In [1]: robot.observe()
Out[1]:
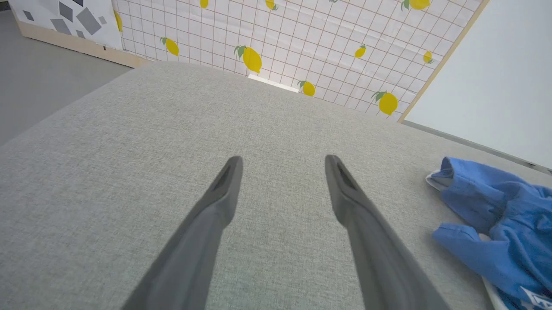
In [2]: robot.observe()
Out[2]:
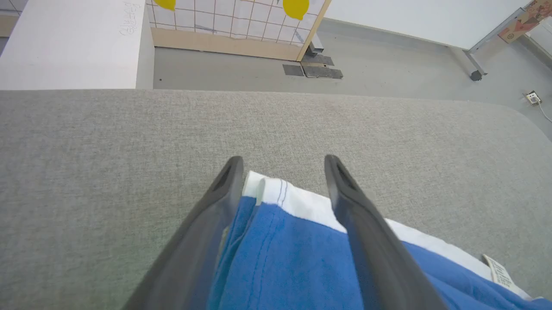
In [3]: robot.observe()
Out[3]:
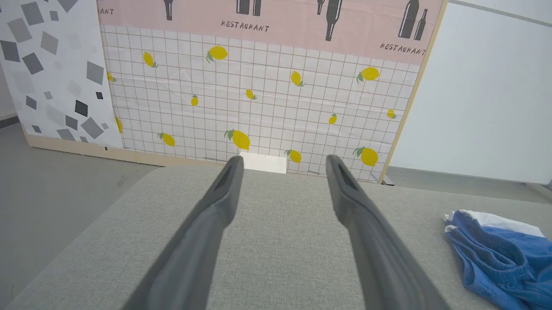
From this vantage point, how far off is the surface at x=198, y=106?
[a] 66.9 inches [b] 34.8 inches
b
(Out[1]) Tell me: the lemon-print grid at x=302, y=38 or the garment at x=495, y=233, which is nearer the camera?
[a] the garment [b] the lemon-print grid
a
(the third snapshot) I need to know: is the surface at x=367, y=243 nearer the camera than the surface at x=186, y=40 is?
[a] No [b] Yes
b
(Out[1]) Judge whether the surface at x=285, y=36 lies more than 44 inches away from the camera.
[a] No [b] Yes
a
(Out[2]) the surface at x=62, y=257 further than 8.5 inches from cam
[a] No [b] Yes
a
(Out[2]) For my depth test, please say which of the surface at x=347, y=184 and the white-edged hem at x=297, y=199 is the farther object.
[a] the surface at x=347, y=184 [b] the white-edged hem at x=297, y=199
b
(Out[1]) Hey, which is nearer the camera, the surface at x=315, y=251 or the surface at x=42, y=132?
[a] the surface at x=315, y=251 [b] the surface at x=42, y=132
a
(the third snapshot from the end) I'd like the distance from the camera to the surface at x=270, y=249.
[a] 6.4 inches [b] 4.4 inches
a
